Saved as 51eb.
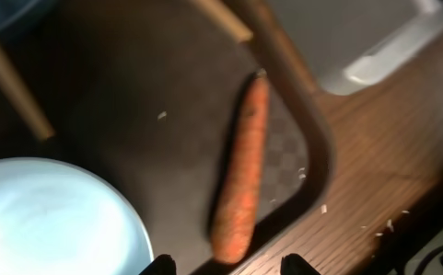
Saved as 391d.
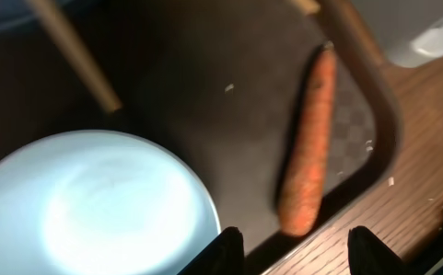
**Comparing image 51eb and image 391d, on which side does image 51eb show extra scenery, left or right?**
right

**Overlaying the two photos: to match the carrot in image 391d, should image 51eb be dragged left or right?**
right

